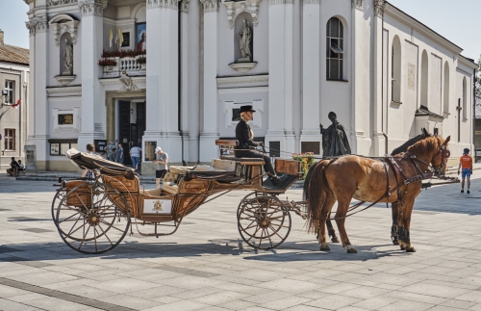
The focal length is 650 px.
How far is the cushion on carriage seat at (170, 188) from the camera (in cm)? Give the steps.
Edges: (161, 185), (178, 191)
Actual span: about 27.3 cm
Apparent span = sqrt((178 - 161)^2 + (191 - 185)^2) = 18 px
Depth = focal length * actual span / apparent span = 650 * 27.3 / 18 = 985.8 cm
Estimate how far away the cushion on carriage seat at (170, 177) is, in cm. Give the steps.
Edges: (163, 177), (177, 177)
Actual span: about 24.0 cm
Apparent span = 177 - 163 = 14 px
Depth = focal length * actual span / apparent span = 650 * 24.0 / 14 = 1114.3 cm
